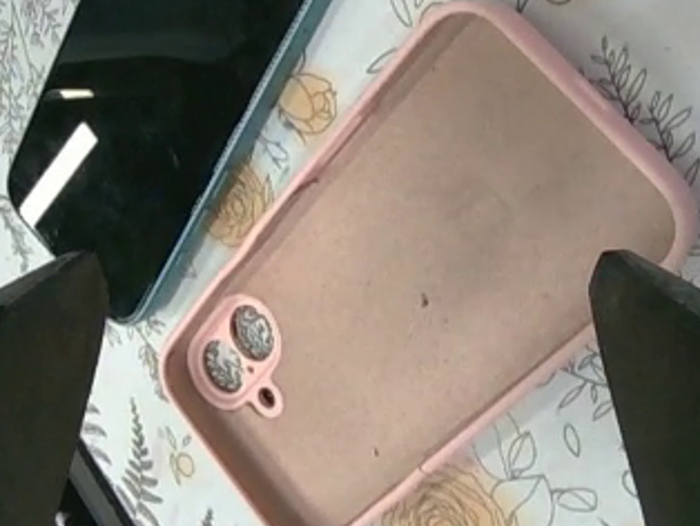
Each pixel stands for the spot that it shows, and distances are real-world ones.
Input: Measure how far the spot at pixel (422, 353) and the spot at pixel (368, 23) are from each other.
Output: Estimated: 82 mm.
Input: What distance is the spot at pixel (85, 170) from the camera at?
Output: Maybe 264 mm.
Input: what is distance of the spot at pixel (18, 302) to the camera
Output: The spot at pixel (18, 302) sits about 118 mm away.
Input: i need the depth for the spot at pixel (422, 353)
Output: About 219 mm from the camera.
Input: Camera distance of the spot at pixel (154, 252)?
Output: The spot at pixel (154, 252) sits about 256 mm away.
